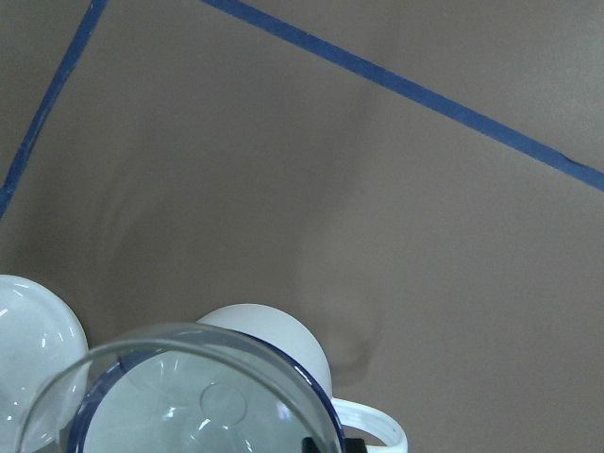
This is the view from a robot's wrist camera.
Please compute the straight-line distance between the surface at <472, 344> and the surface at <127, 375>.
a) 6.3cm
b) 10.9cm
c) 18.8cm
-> c
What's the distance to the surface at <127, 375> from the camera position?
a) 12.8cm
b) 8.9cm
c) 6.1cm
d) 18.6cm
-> d
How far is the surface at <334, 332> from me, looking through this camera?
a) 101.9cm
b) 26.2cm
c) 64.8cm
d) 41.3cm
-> b
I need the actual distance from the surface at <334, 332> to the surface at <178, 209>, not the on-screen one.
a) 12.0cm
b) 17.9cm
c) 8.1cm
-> a
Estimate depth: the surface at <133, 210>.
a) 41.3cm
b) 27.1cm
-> b
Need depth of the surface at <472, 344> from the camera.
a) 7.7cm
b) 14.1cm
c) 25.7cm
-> c
